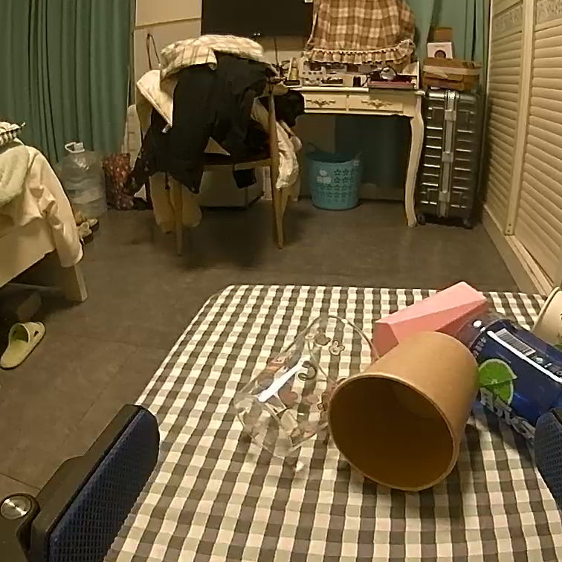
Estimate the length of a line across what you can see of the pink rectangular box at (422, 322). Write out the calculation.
Actual size ≈ 10.6 cm
Endpoints: (374, 345), (483, 295)
Apparent size = √((483 − 374)² + (345 − 295)²) = 120 px
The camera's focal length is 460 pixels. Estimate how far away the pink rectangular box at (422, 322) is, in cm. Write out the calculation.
Depth = focal length × actual size ÷ apparent size = 460 × 10.6 ÷ 120 = 40.6 cm
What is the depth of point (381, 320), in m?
0.391
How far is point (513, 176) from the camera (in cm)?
184.2
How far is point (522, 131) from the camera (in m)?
1.749
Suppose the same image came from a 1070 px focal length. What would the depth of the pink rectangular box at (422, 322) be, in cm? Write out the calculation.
Depth = focal length × actual size ÷ apparent size = 1070 × 10.6 ÷ 120 = 94.5 cm
